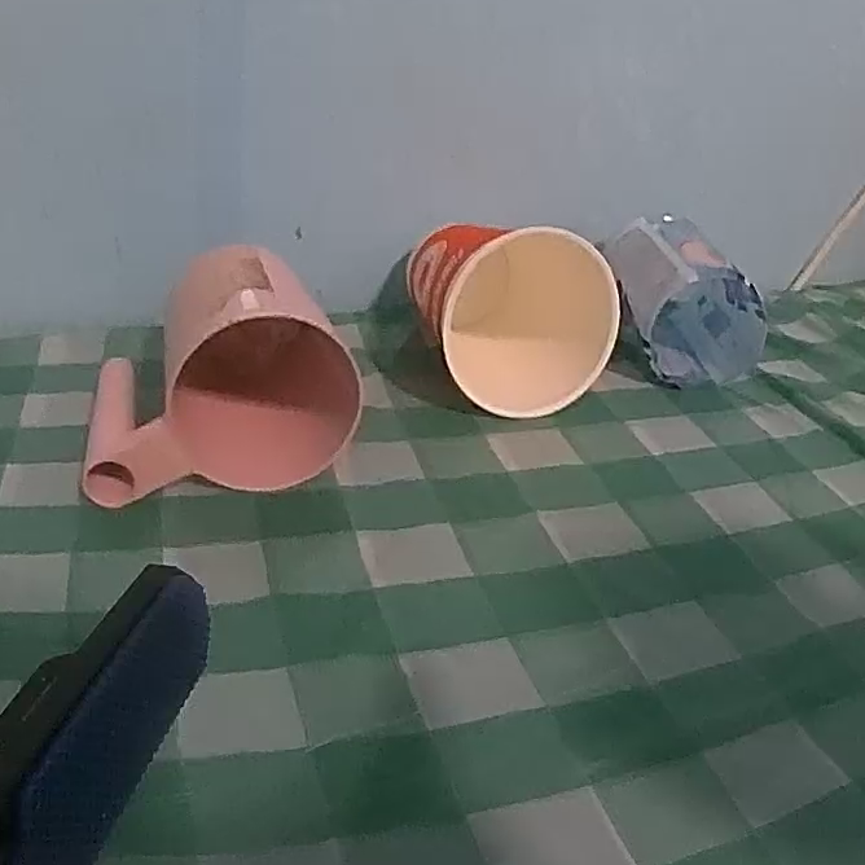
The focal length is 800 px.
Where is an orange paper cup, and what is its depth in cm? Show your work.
Position in the image: (521, 310)
Edge pixels: (513, 229), (513, 417)
Span in the image = 417 - 229 = 188 px
Actual span ≈ 8.6 cm
Distance from the camera = focal length · actual span / span in the image = 800 · 8.6 / 188 = 36.6 cm
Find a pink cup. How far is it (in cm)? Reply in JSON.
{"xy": [262, 385], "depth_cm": 33.5}
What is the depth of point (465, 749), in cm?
19.5
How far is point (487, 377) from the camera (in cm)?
36.8
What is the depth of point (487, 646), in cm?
23.1
